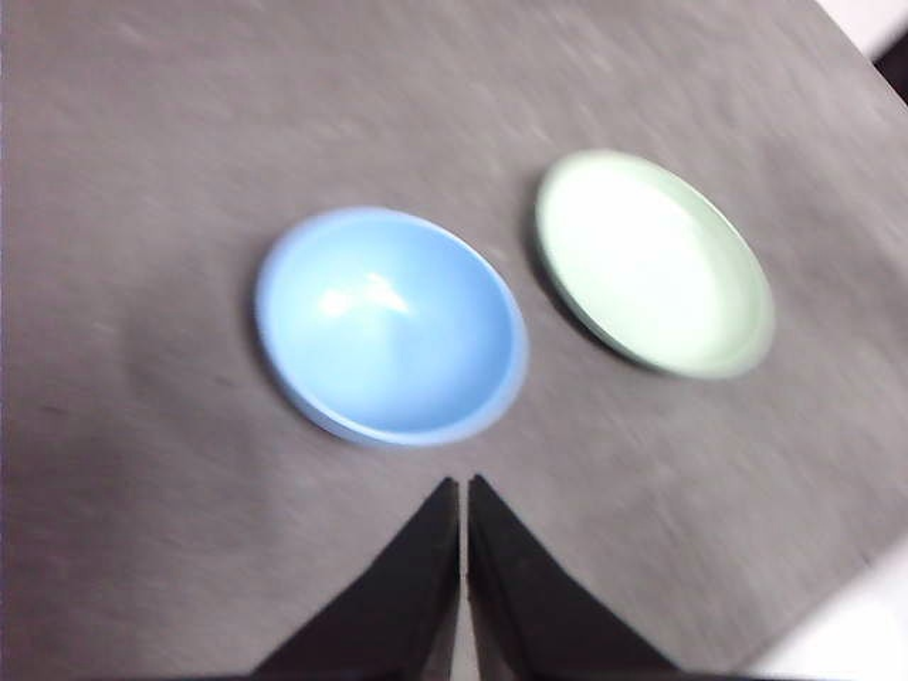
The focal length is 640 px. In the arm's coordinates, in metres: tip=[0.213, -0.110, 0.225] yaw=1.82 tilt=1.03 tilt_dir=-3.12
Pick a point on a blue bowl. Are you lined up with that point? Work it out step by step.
Blue bowl: pixel (388, 324)
Spot straight below the gripper: (306, 679)
Error right in the image ≈ 0.019 m
Error up in the image ≈ 0.183 m
Image right, in the arm's axes = (cos(yaw), sin(yaw)) = (cos(1.82), sin(1.82)) = (-0.247, 0.969)
Image up, in the arm's axes = (-sin(yaw), cos(yaw)) = (-0.969, -0.247)
Move = error right × image right + error up × image up = 0.019 × (-0.247, 0.969) + 0.183 × (-0.969, -0.247) = (-0.182, -0.027) m
Goal = tip + move = (0.213, -0.110) + (-0.182, -0.027) = (0.031, -0.137) m
Distance to move = √((-0.182)² + (-0.027)²) = 0.184 m
Lined up (within 0.02 m)? 0.184 ≥ 0.02, so no
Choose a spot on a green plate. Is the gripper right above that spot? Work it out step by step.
Green plate: pixel (654, 261)
Spot straight below the gripper: (306, 679)
Error right in the image ≈ 0.229 m
Error up in the image ≈ 0.303 m
Image right, in the arm's axes = (cos(yaw), sin(yaw)) = (cos(1.82), sin(1.82)) = (-0.247, 0.969)
Image up, in the arm's axes = (-sin(yaw), cos(yaw)) = (-0.969, -0.247)
Move = error right × image right + error up × image up = 0.229 × (-0.247, 0.969) + 0.303 × (-0.969, -0.247) = (-0.350, 0.147) m
Goal = tip + move = (0.213, -0.110) + (-0.350, 0.147) = (-0.137, 0.037) m
Distance to move = √((-0.350)² + 0.147²) = 0.380 m
Lined up (within 0.02 m)? 0.380 ≥ 0.02, so no
